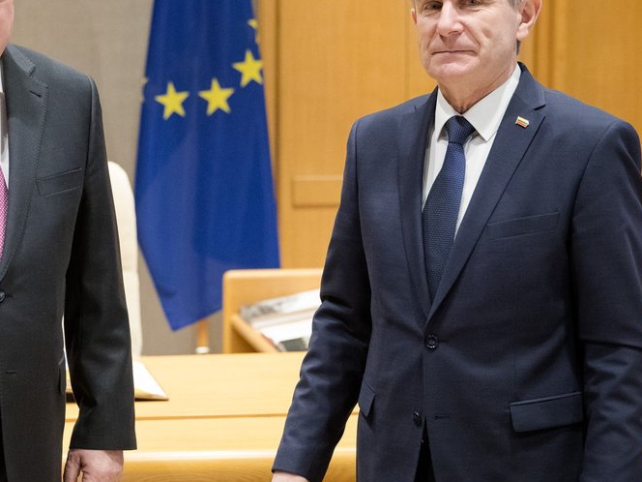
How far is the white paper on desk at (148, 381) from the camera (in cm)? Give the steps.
Opposite edges: (142, 361), (142, 401)
Actual size: about 9.5 cm
Size in pixels = 401 - 361 = 40 px
Focal length: about 1090 px
Distance = focal length * actual size / size in pixels = 1090 * 9.5 / 40 = 258.9 cm
